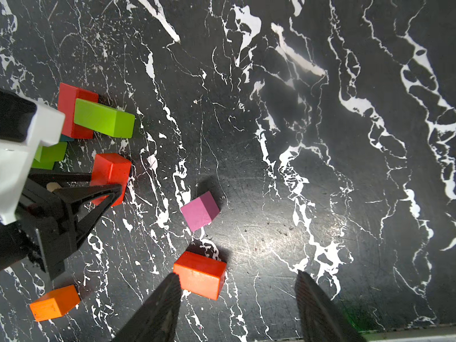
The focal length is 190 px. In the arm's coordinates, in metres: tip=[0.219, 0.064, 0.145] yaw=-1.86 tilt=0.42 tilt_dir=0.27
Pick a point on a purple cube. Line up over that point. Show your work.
Purple cube: pixel (199, 210)
Where the gripper would land: (271, 206)
Gap right in the picture ≈ -0.077 m
Gap up in the picture ≈ -0.002 m
Picture right, in the arm's axes = (cos(yaw), sin(yaw)) = (cos(-1.86), sin(-1.86)) = (-0.285, -0.958)
Picture up, in the arm's axes = (-sin(yaw), cos(yaw)) = (0.958, -0.285)
Move = gap right * picture right + gap up * picture up = -0.077 * (-0.285, -0.958) + (-0.002) * (0.958, -0.285) = (0.020, 0.074) m
New position = tip + move = (0.219, 0.064) + (0.020, 0.074) = (0.239, 0.138) m
Length of the move = sqrt(0.020^2 + 0.074^2) = 0.077 m
Lined up already (within 0.02 m)? 0.077 >= 0.02, so no
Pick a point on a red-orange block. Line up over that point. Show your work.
Red-orange block: pixel (199, 274)
Where the gripper would land: (271, 206)
Gap right in the picture ≈ -0.078 m
Gap up in the picture ≈ -0.074 m
Picture right, in the arm's axes = (cos(yaw), sin(yaw)) = (cos(-1.86), sin(-1.86)) = (-0.285, -0.958)
Picture up, in the arm's axes = (-sin(yaw), cos(yaw)) = (0.958, -0.285)
Move = gap right * picture right + gap up * picture up = -0.078 * (-0.285, -0.958) + (-0.074) * (0.958, -0.285) = (-0.049, 0.096) m
New position = tip + move = (0.219, 0.064) + (-0.049, 0.096) = (0.170, 0.160) m
Length of the move = sqrt((-0.049)^2 + 0.096^2) = 0.108 m
Lined up already (within 0.02 m)? 0.108 >= 0.02, so no
